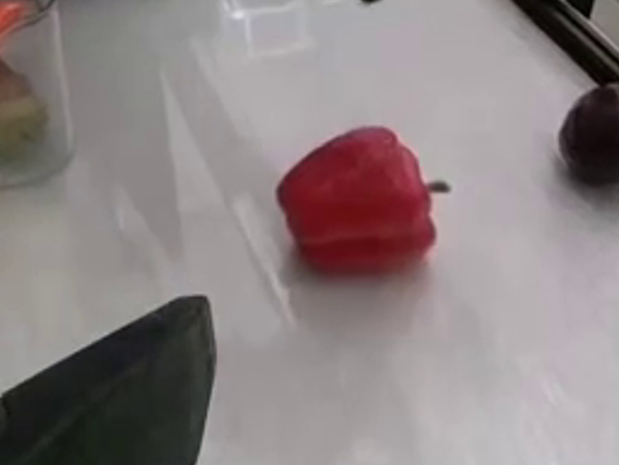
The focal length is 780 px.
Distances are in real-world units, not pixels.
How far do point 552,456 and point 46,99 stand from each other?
0.332 meters

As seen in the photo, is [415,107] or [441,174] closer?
[441,174]

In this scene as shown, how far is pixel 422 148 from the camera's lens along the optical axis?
50.7 centimetres

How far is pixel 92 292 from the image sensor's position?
1.383ft

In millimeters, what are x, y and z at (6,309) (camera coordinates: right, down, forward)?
(-152, 38, 414)

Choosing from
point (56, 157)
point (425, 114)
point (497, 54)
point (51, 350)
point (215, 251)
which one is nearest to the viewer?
point (51, 350)

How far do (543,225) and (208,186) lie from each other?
0.202 meters

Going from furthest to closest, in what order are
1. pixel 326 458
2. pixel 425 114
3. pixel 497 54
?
pixel 497 54 > pixel 425 114 > pixel 326 458

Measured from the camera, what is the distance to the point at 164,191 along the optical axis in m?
0.476

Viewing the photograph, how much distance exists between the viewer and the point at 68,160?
492 mm

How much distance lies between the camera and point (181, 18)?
0.621 m

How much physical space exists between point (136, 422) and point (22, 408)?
0.49 inches

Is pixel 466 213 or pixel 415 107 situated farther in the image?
pixel 415 107

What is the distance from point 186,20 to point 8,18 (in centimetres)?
19.0

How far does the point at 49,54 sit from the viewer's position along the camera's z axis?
0.443 meters

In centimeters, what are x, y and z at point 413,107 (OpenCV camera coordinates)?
(7.3, -8.7, 53.7)

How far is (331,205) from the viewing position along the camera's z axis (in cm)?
40.7

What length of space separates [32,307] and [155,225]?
0.259 ft

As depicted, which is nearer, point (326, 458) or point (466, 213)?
point (326, 458)

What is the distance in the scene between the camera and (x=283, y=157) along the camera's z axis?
0.498 m

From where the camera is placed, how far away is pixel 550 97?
0.548 m

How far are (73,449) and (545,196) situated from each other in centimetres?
43.7

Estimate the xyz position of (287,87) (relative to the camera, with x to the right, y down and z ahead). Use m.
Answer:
(-0.014, -0.102, 0.552)
